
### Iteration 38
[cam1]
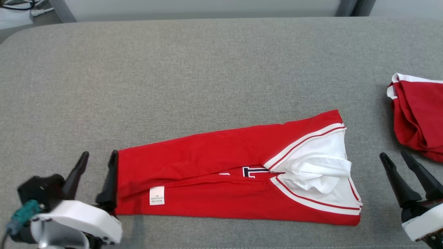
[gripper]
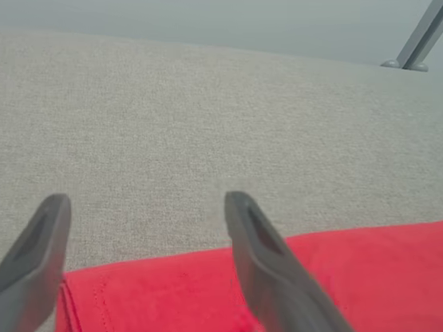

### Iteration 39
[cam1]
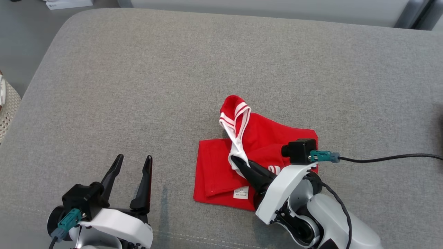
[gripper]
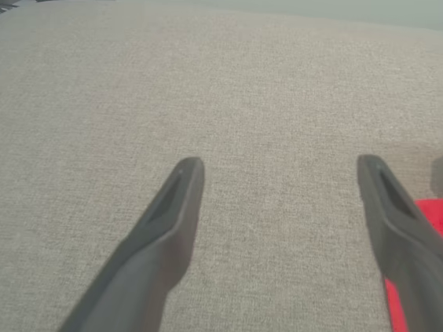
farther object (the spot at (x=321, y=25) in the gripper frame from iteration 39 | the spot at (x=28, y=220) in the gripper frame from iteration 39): The spot at (x=321, y=25) in the gripper frame from iteration 39.
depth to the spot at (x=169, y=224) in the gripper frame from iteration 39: 8.2cm.
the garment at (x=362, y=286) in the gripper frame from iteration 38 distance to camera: 25.2cm.
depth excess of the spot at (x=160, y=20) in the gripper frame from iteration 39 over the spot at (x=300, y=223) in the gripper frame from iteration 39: 19.8cm.
